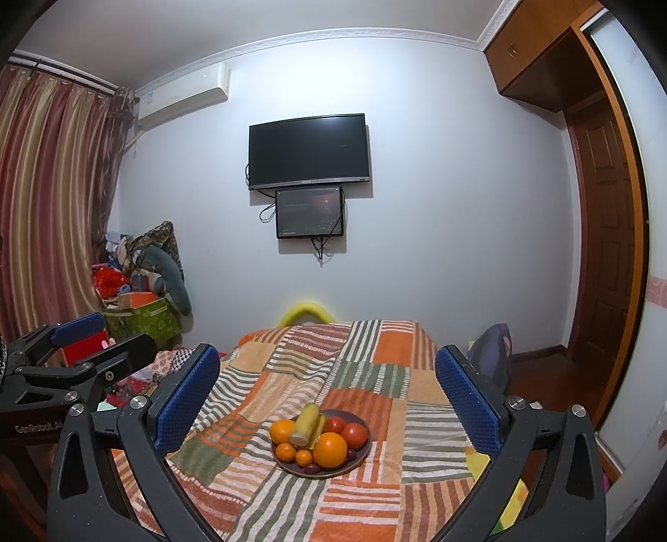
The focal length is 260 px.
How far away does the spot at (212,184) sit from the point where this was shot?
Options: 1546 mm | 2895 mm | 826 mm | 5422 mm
1546 mm
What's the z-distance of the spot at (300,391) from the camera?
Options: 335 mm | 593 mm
593 mm
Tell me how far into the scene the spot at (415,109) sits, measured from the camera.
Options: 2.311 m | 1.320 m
1.320 m
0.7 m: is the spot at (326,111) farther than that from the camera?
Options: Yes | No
Yes
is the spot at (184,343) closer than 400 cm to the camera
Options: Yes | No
Yes
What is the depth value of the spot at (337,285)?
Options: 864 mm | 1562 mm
1562 mm
